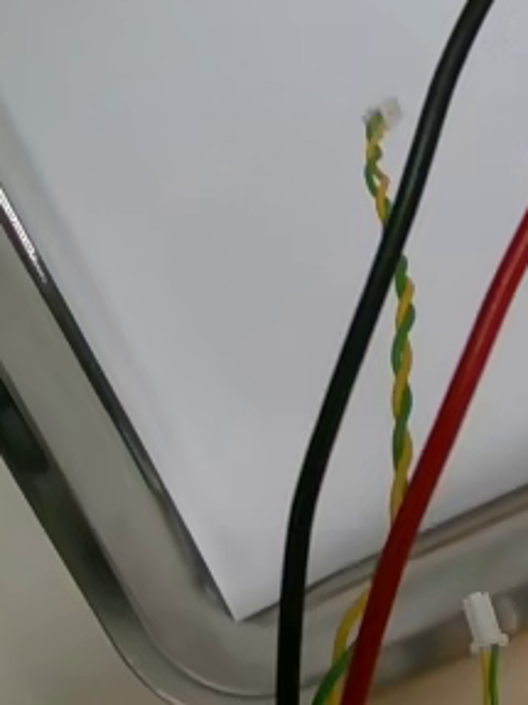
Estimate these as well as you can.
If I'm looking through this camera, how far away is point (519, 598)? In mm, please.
224 mm
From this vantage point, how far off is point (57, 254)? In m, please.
0.255 m
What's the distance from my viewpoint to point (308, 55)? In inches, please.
9.3 in
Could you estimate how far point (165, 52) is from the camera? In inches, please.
9.5 in
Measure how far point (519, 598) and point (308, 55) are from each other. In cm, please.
13.9 cm
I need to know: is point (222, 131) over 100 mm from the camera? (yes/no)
Yes
